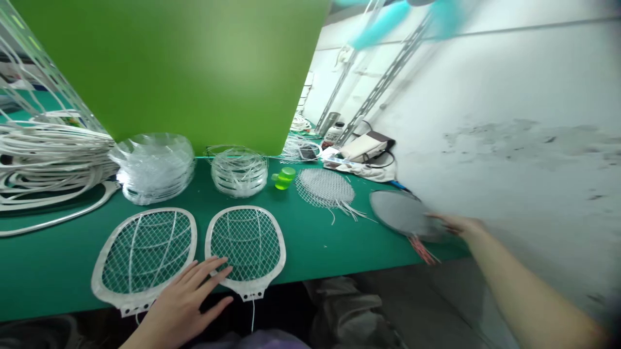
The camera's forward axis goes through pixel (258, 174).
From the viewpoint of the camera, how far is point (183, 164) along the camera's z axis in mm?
432

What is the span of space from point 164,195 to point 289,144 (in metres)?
0.581

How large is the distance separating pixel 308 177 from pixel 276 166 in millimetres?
147

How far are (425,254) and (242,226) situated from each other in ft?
1.554

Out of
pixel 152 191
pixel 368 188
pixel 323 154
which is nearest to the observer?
pixel 152 191

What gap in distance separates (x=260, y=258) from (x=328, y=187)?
1.226 ft

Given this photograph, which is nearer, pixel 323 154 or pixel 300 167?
pixel 300 167

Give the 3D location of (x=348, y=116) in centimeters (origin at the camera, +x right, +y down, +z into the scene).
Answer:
(52.1, -44.5, 87.6)

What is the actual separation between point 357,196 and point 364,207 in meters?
0.054

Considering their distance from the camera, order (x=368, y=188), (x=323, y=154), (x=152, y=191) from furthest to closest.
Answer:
(x=323, y=154) → (x=368, y=188) → (x=152, y=191)

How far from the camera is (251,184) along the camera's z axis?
1.522 feet

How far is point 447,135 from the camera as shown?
48.1 centimetres

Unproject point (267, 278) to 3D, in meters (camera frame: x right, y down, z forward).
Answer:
(0.018, 0.274, 0.300)

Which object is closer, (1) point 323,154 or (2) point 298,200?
(2) point 298,200

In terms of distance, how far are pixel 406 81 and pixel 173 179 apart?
93.4cm

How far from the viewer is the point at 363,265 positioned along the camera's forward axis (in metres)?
0.344

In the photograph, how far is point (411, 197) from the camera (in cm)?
55.9

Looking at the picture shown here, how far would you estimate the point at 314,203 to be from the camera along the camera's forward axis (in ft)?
1.568

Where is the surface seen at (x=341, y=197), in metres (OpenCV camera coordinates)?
(0.282, 0.104, 0.514)

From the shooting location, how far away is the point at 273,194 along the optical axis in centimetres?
50.4

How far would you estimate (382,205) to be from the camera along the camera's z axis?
50.7cm

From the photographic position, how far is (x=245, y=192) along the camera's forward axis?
0.446m
